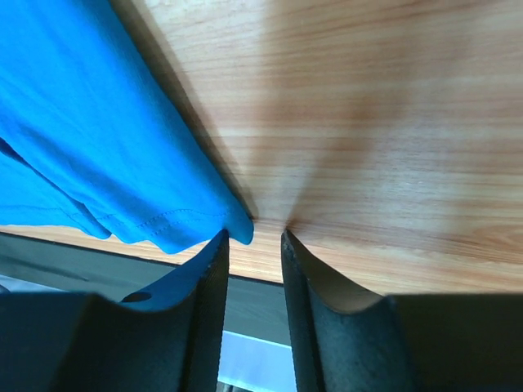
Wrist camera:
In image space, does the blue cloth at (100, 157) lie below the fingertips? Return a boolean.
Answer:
False
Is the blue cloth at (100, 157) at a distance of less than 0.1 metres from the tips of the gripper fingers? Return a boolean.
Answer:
True
